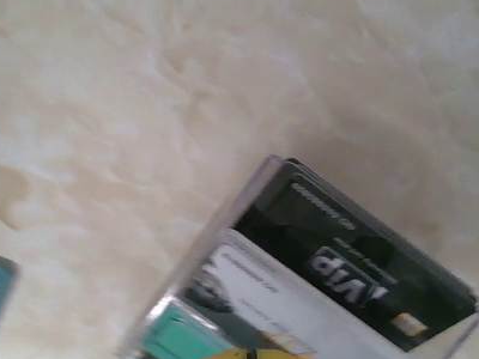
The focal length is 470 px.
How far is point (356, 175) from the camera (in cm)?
24.0
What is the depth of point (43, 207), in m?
0.227
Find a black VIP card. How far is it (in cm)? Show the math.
Location: (299, 220)
Edge pixels: (262, 191), (447, 328)
Size in pixels = sqrt((447 - 262)^2 + (328 - 191)^2) = 230 px
Real size: about 8.9 cm
Depth = focal length * real size / size in pixels = 470 * 8.9 / 230 = 18.2 cm
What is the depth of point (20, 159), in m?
0.226
